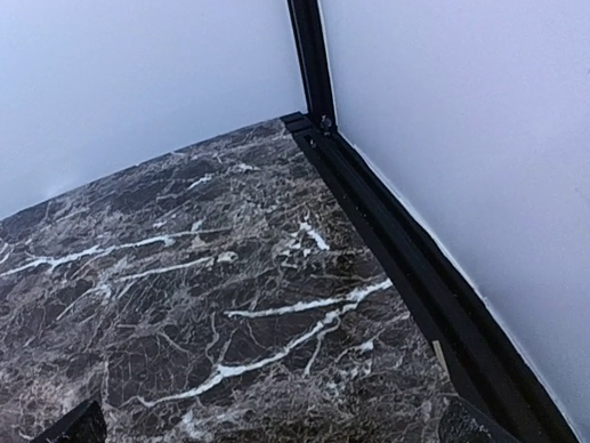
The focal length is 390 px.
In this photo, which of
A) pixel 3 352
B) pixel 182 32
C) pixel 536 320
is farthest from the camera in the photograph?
pixel 182 32

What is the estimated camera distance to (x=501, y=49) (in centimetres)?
18.6

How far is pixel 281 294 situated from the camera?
273 mm

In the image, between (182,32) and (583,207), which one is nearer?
(583,207)

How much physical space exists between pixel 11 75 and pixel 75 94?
90 millimetres

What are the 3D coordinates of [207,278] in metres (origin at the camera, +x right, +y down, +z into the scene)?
(-0.068, 0.044, 0.296)

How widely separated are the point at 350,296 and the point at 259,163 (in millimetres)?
199

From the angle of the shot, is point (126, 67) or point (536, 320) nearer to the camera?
point (536, 320)

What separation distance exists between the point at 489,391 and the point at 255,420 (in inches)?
5.45

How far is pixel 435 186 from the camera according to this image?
0.322 metres

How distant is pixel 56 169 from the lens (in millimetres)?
460

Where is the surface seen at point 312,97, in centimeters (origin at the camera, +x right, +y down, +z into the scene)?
(2.4, -16.4, 50.1)

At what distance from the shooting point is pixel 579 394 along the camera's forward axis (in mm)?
182

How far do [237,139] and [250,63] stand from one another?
106 millimetres

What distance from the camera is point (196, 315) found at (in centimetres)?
26.8

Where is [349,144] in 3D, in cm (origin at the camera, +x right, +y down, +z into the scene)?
(7.1, -9.9, 49.5)

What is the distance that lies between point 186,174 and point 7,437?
1.036 ft

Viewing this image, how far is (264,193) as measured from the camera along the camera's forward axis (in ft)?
1.202

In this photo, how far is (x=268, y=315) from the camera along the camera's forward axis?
26.0cm

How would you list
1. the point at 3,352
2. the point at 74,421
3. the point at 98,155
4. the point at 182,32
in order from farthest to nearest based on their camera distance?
1. the point at 98,155
2. the point at 182,32
3. the point at 3,352
4. the point at 74,421

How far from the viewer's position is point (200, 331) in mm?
257

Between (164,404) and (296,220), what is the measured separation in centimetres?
18.1

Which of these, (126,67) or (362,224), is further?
(126,67)
